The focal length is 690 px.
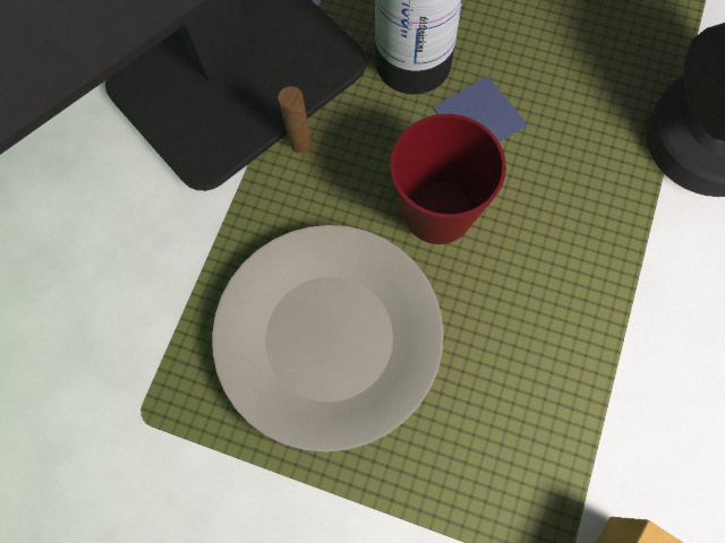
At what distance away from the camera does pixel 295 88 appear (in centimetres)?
58.8

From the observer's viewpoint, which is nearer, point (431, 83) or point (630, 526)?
point (630, 526)

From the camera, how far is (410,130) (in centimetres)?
55.8

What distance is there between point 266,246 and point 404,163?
140mm

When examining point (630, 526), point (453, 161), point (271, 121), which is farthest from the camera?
point (271, 121)

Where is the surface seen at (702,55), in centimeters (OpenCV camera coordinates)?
(26.9, -17.1, 54.7)

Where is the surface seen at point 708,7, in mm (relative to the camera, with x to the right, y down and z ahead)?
(351, -268, 702)

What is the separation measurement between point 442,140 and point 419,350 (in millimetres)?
179

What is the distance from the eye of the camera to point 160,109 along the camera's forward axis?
66.8 cm

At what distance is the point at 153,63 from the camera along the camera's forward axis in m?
0.68

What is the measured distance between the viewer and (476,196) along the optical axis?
61.5 cm

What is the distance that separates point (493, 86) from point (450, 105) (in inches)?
1.87

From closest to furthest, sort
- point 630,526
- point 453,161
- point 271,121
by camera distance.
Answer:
point 630,526 → point 453,161 → point 271,121

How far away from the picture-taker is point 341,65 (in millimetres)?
678

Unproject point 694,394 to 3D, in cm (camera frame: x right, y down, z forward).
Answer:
(28.0, 10.4, 58.2)

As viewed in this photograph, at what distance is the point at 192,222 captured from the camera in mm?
642

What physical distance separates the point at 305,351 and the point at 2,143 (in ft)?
0.95

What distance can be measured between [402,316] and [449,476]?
5.46 inches

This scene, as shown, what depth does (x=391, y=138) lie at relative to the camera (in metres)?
0.66

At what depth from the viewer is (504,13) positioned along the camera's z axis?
2.312ft

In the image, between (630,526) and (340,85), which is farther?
(340,85)

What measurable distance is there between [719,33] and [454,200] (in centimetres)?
24.6

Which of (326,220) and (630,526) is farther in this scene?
(326,220)
